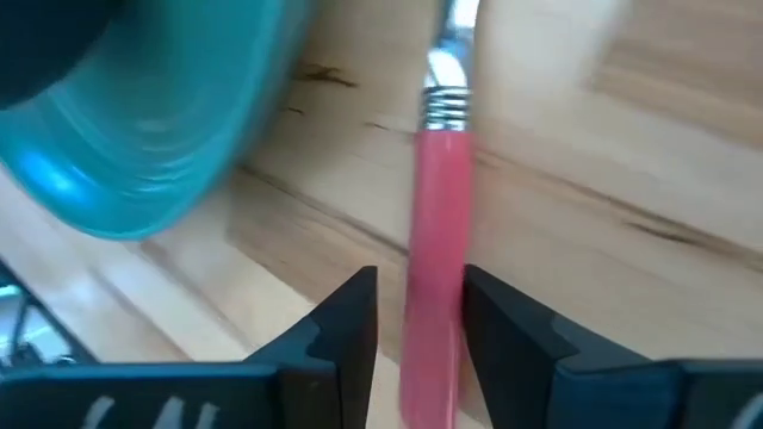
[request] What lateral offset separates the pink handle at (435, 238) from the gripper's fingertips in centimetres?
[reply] right by 0.1 cm
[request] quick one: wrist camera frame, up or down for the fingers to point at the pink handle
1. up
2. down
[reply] 1
